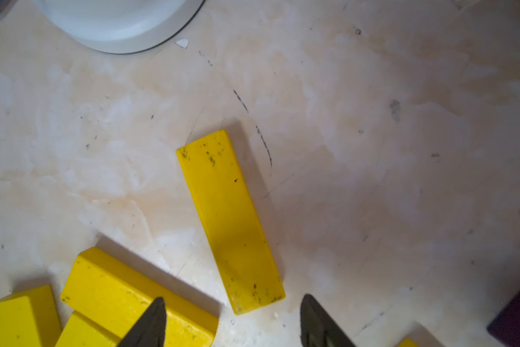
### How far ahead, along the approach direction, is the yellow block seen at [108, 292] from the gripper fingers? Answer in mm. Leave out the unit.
28

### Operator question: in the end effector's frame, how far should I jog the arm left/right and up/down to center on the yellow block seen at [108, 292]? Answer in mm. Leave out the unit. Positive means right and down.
(-70, 21)

